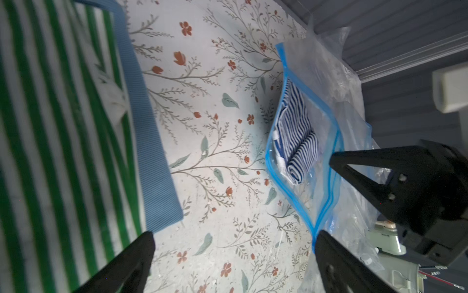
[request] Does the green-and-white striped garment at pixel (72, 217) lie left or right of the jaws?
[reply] Left
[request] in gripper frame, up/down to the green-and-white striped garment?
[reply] Up: 1cm
